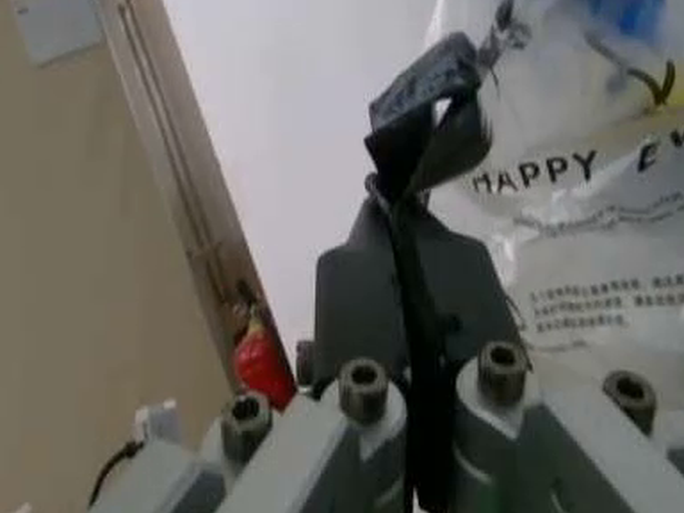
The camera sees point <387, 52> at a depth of 0.7 m.
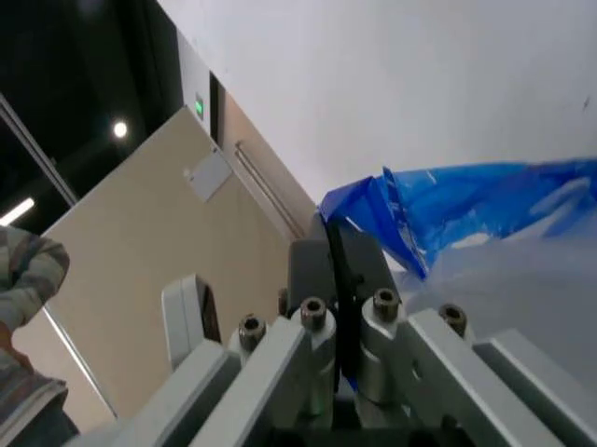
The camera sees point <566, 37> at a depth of 0.3 m.
